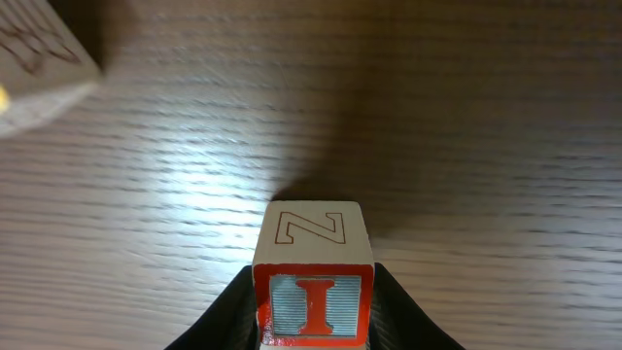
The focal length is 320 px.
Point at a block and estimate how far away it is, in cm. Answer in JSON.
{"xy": [314, 259], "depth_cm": 7.7}
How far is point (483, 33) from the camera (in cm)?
8.1
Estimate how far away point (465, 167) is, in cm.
9.6
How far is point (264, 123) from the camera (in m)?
0.094
